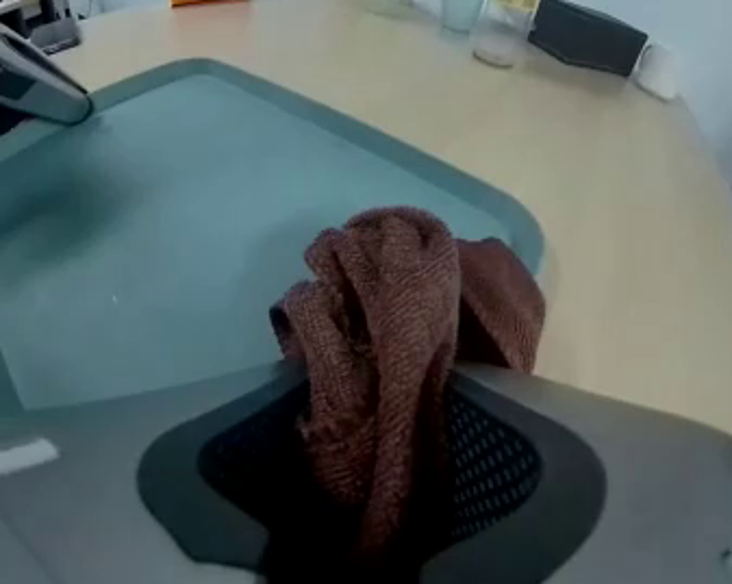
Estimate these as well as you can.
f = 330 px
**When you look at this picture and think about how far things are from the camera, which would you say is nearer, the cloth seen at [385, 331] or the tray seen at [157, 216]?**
Between the cloth seen at [385, 331] and the tray seen at [157, 216], the one closer to the camera is the cloth.

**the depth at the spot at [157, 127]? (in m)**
The range from the camera to the spot at [157, 127] is 0.20 metres.

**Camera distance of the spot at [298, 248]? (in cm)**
From the viewpoint of this photo, the spot at [298, 248] is 16 centimetres away.

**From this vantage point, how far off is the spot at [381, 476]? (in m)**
The depth of the spot at [381, 476] is 0.09 metres.

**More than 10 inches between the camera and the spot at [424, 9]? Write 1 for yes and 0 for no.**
1

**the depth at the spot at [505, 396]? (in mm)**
The distance between the lens and the spot at [505, 396] is 81 millimetres.

